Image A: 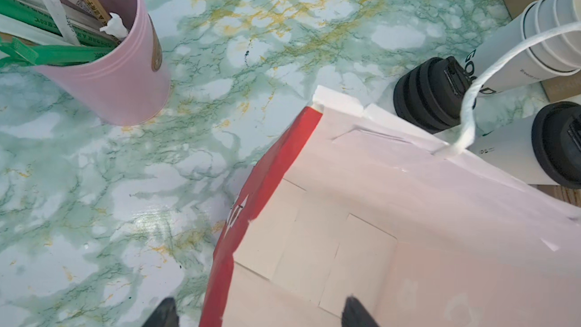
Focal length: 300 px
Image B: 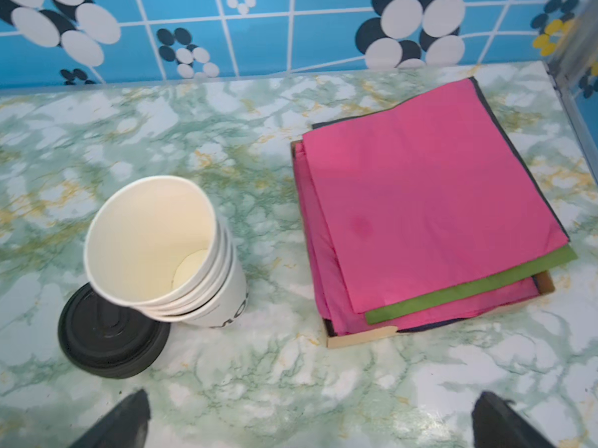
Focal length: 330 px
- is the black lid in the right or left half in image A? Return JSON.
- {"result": "right"}
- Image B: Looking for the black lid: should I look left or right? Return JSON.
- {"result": "left"}
